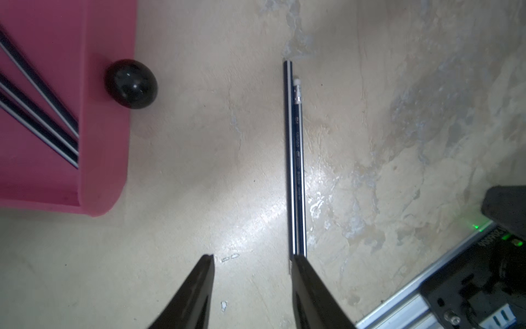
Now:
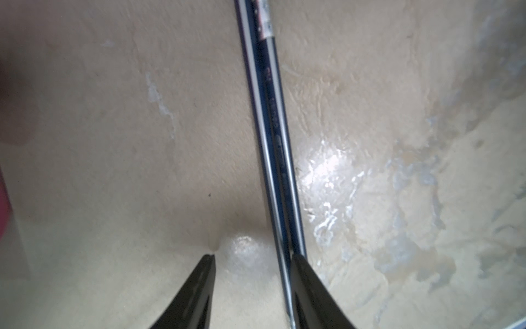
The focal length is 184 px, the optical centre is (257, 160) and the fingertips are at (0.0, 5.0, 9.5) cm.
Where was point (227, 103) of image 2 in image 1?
[272, 131]
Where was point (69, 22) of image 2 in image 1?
[196, 78]
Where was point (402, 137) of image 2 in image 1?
[358, 160]
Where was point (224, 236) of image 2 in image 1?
[258, 207]
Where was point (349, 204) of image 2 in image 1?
[330, 194]
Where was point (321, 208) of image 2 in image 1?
[315, 195]
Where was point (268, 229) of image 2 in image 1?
[285, 205]
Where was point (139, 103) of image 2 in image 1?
[224, 124]
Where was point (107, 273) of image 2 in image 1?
[178, 226]
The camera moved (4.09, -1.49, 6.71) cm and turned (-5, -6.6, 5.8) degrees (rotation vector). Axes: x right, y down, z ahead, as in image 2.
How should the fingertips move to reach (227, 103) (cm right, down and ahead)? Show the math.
Same point in image 1: (272, 131)
Lens distortion: small
With the camera's turn undone = (272, 131) rotated by (5, 6.6, -5.8) degrees = (290, 111)
Shift in x = 290 - 227 = 63 px
Pixels from centre = 290 - 257 = 33 px
Depth = (focal length × move right - pixels from centre × move ahead) / shift = (184 × 4.09 - 33 × 6.71) / 63 = (752.56 - 221.43) / 63 = 531.13 / 63 = 8.4 cm
Right of the camera = (x - centre x) × depth / focal length = (227 - 257) × 8.4 / 184 = -1.4 cm
Down from the camera = (y - centre y) × depth / focal length = (103 - 160) × 8.4 / 184 = -2.6 cm
From the fingertips = (right, down, depth) - fingertips = (-1.4, -2.6, 8.4) - (0.0, 5.0, 9.5) = (-1.4, -7.6, -1.1) cm
Would closing now pinch that exact spot? no
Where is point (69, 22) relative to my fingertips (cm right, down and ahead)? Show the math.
Same point in image 1: (196, 78)
Lens distortion: small
With the camera's turn undone = (196, 78) rotated by (5, 6.6, -5.8) degrees = (208, 67)
Shift in x = 208 - 69 = 139 px
Pixels from centre = 208 - 257 = -49 px
Depth = (focal length × move right - pixels from centre × move ahead) / shift = (184 × 4.09 - (-49) × 6.71) / 139 = (752.56 - (-328.79)) / 139 = 1081.35 / 139 = 7.8 cm
Right of the camera ≈ -7.9 cm
Down from the camera ≈ -5.5 cm
From the fingertips = (right, down, depth) - fingertips = (-7.9, -5.5, 7.8) - (0.0, 5.0, 9.5) = (-7.9, -10.5, -1.7) cm
Would closing now pinch that exact spot? no
